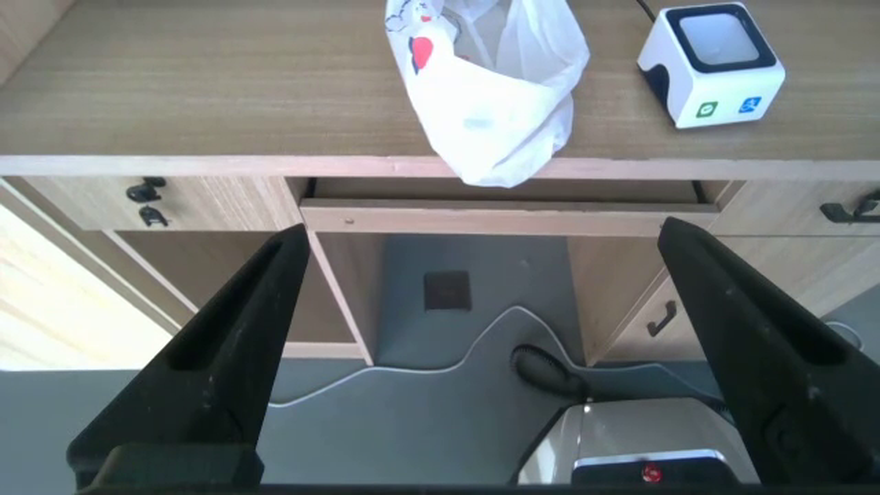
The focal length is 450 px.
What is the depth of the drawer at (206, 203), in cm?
53.4
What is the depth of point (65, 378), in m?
1.046
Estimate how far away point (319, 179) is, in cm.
54.5
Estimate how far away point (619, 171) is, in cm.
44.8
